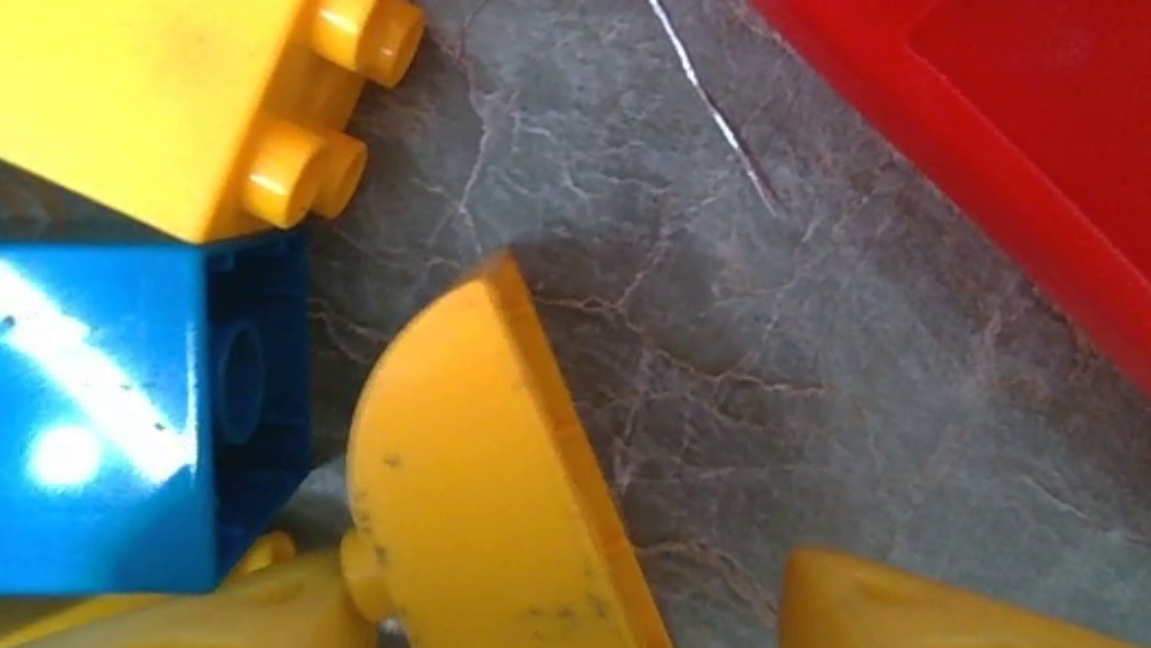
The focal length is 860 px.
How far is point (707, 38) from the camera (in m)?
0.103
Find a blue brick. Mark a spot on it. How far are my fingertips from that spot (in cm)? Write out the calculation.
Where the fingertips would meet: pixel (583, 588), depth ≈ 9.3 cm
Blue brick: pixel (92, 406), depth ≈ 7.4 cm
Forward = object depth − fingertip depth = 7.4 − 9.3 = -1.9 cm
Right of the fingertips ≈ -4.3 cm
Down from the fingertips ≈ -2.3 cm
Distance = √(forward² + right² + down²) = √((-1.9)² + (-4.3)² + (-2.3)²) = 5.2 cm
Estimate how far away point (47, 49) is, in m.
0.071
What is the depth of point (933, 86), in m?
0.066
